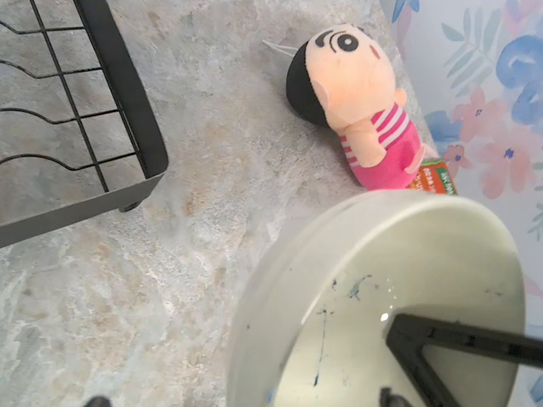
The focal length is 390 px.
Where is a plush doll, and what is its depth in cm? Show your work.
Position in the image: (341, 90)
Edge pixels: (305, 43), (418, 167)
Apparent size = √((418 − 305)² + (167 − 43)²) = 168 px
True size ≈ 16.5 cm
Depth = focal length × true size ÷ apparent size = 390 × 16.5 ÷ 168 = 38.3 cm
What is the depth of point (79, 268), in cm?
28.5
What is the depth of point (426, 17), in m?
0.597
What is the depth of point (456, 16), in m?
0.561
